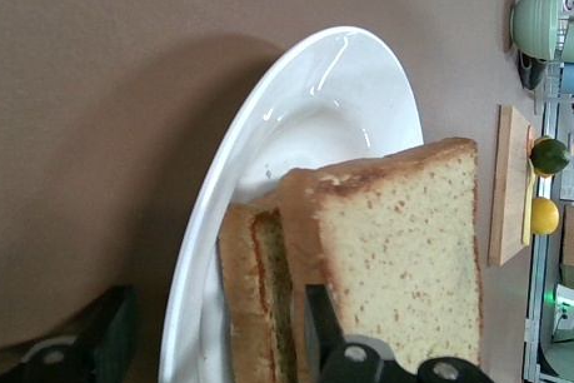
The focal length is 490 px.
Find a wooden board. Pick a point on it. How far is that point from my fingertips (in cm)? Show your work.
Where the fingertips would meet: at (217, 307), depth ≈ 16.4 cm
Wooden board: at (512, 140), depth ≈ 71.9 cm
Ahead = object depth − fingertip depth = 71.9 − 16.4 = 55.5 cm
Right of the fingertips ≈ 40.5 cm
Down from the fingertips ≈ -3.8 cm
Straight-line distance = √(ahead² + right² + down²) = √(55.5² + 40.5² + (-3.8)²) = 68.8 cm
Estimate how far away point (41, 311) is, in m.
0.130
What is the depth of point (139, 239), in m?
0.156
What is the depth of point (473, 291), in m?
0.231
